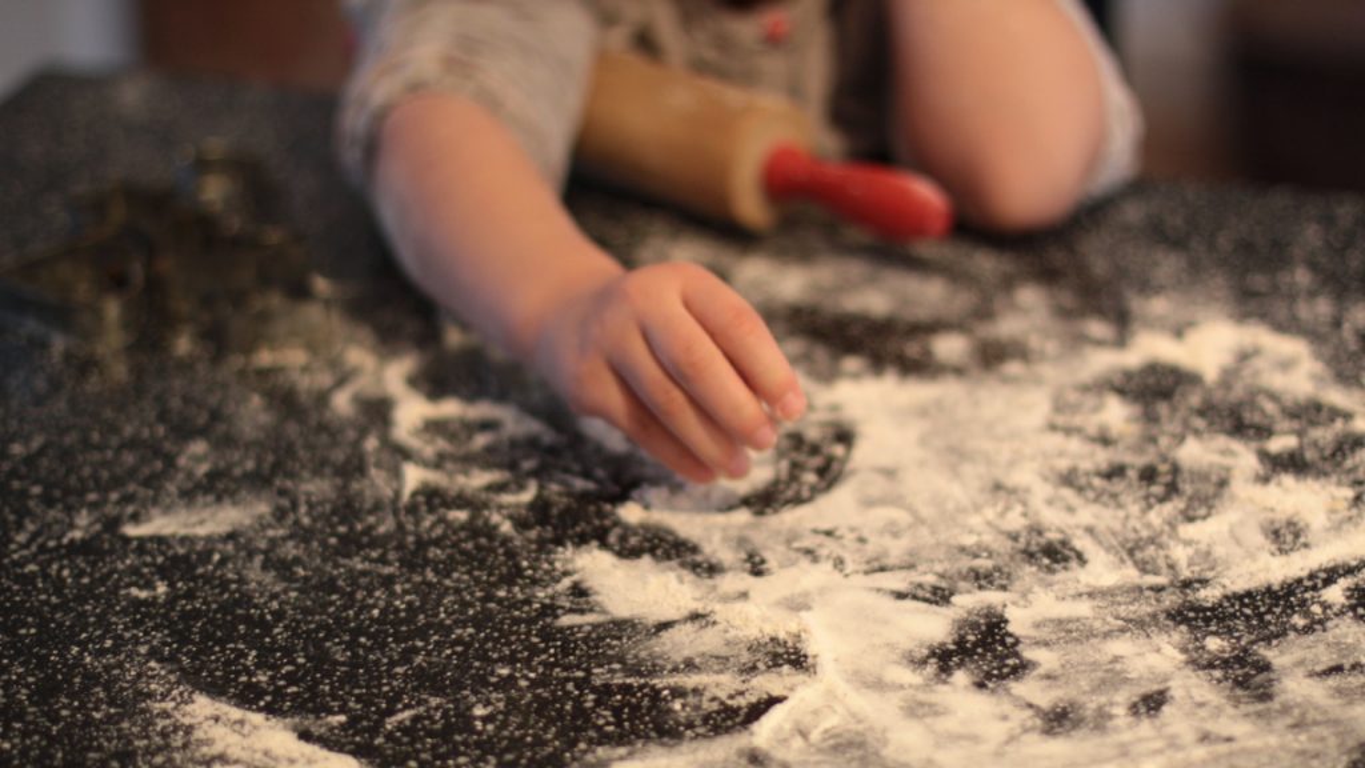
Along the viewing direction, how far away is the red rolling pin handle (centimeters)? Return JSON. -> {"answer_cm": 100.3}
Along the viewing direction, how far away is the wooden rolling pin (centimeters)? Return JSON. -> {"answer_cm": 103.9}
Along the viewing direction, how far away is the point at (896, 212) (centimeters)? Return JSON. -> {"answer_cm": 99.3}
Along the viewing direction, how far away is the point at (765, 170) (centimeters)? Return JSON. -> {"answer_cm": 105.0}
Along the viewing direction, how far away is the point at (1349, 582) (centimeters)? Return JSON. -> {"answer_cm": 78.7}
